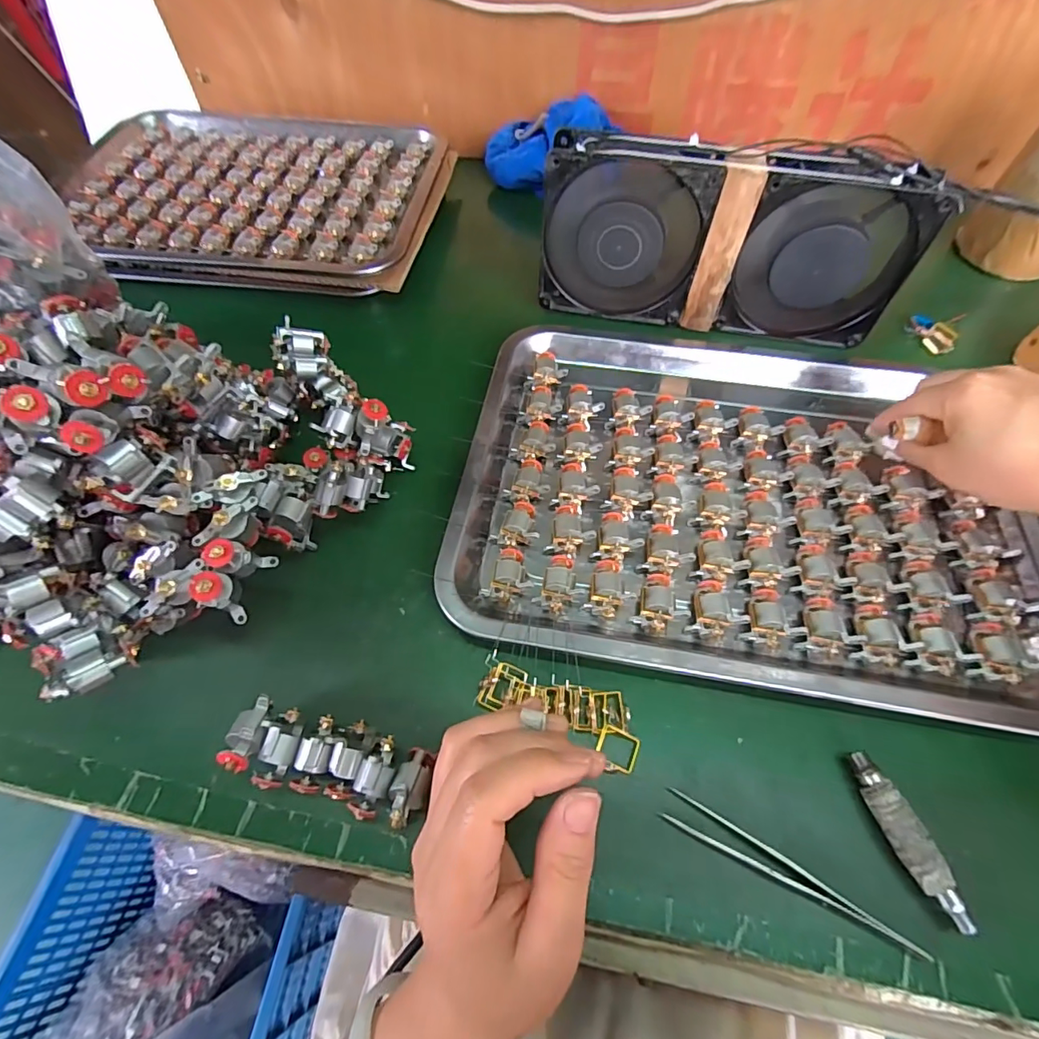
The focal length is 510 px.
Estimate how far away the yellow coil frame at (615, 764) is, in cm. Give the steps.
Edges: (611, 724), (611, 774)
Actual size across the view ≈ 2.5 cm
Apparent size = 774 − 724 = 50 px
Depth = focal length × actual size ÷ apparent size = 510 × 2.5 ÷ 50 = 25.5 cm
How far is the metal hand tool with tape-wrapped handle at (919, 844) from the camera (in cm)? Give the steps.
Edges: (855, 752), (970, 935)
Actual size across the view ≈ 9.9 cm
Apparent size = √((970 − 855)² + (935 − 752)²) = 216 px
Depth = focal length × actual size ÷ apparent size = 510 × 9.9 ÷ 216 = 23.4 cm
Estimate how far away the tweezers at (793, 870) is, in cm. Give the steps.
Edges: (669, 788), (934, 960)
Actual size across the view ≈ 14.1 cm
Apparent size = √((934 − 669)² + (960 − 788)²) = 316 px
Depth = focal length × actual size ÷ apparent size = 510 × 14.1 ÷ 316 = 22.8 cm
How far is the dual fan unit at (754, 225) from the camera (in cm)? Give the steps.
Edges: (545, 188), (966, 207)
Actual size across the view ≈ 31.7 cm
Apparent size = √((966 − 545)² + (207 − 188)²) = 421 px
Depth = focal length × actual size ÷ apparent size = 510 × 31.7 ÷ 421 = 38.4 cm
